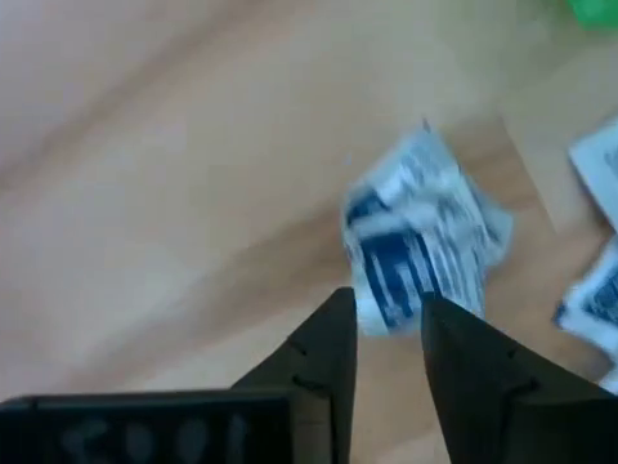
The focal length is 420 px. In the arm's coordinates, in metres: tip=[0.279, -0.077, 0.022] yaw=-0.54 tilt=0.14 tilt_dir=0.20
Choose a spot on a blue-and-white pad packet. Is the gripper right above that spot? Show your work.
Blue-and-white pad packet: pixel (426, 230)
Going straight down, the gripper lands at: (393, 308)
Offset right in the picture ≈ 0.009 m
Offset up in the picture ≈ 0.020 m
Picture right, in the arm's axes = (cos(yaw), sin(yaw)) = (cos(-0.54), sin(-0.54)) = (0.858, -0.514)
Picture up, in the arm's axes = (-sin(yaw), cos(yaw)) = (0.514, 0.858)
Move = offset right × picture right + offset up × picture up = 0.009 × (0.858, -0.514) + 0.020 × (0.514, 0.858) = (0.018, 0.013) m
Target = tip + move = (0.279, -0.077) + (0.018, 0.013) = (0.297, -0.064) m
Distance to move = √(0.018² + 0.013²) = 0.022 m
Lined up (within 0.02 m)? 0.022 ≥ 0.02, so no
